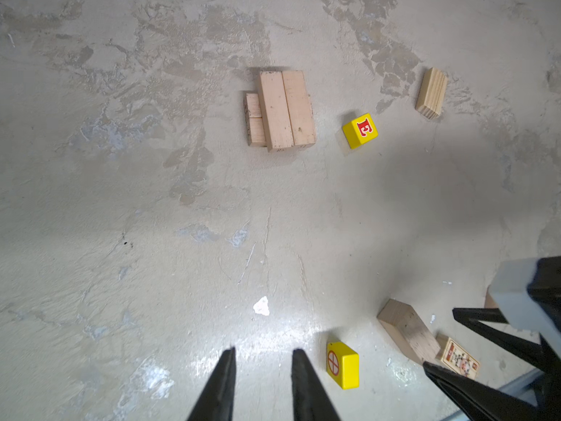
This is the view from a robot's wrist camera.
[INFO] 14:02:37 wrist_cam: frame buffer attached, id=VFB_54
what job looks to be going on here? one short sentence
Wooden blocks appear to be getting picked up and stacked.

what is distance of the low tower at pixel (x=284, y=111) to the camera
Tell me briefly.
The camera is separated from the low tower at pixel (x=284, y=111) by 24.5 centimetres.

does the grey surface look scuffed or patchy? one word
Yes

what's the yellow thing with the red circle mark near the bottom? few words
a small toy block

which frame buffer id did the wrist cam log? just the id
VFB_54

